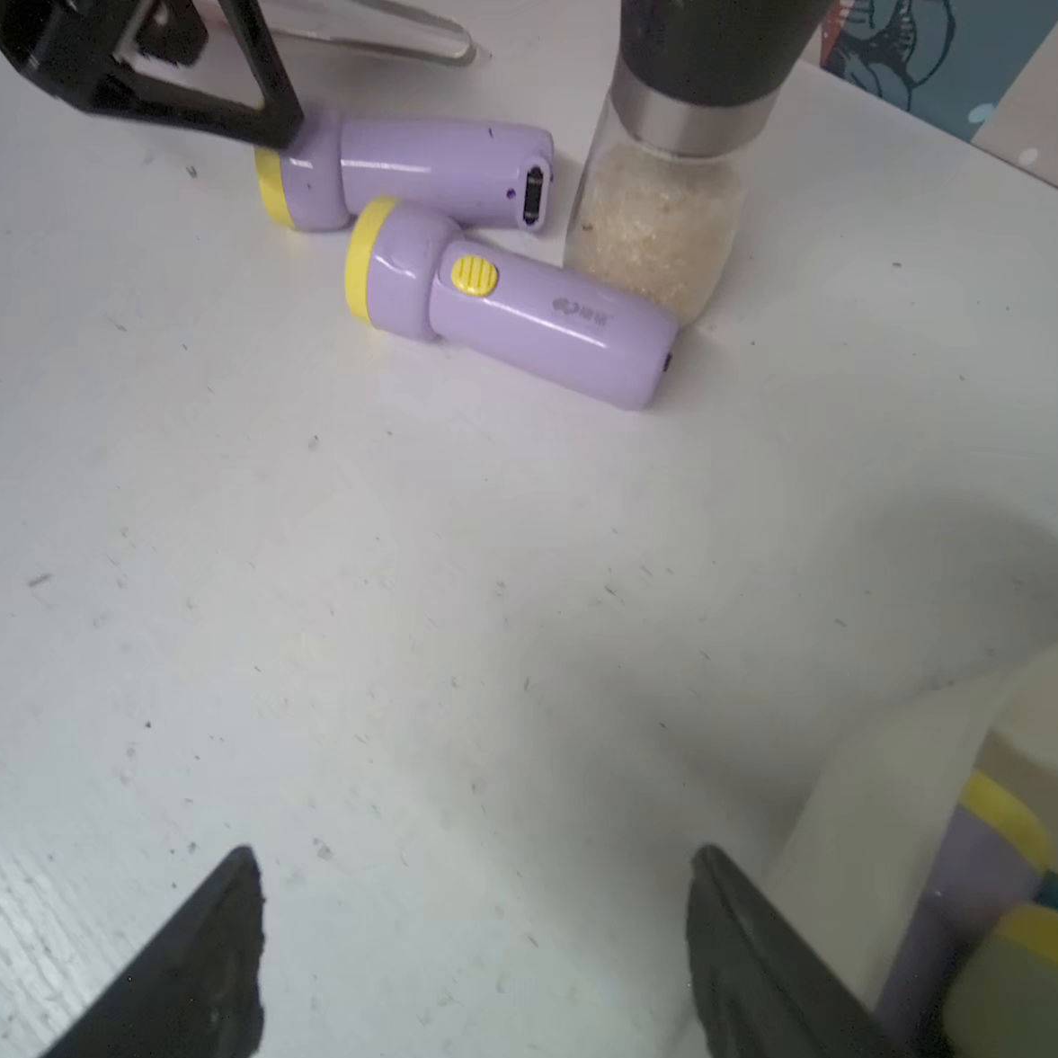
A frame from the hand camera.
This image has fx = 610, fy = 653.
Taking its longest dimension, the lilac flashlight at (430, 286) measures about 4.7 in.
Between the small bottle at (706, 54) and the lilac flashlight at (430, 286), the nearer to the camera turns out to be the small bottle.
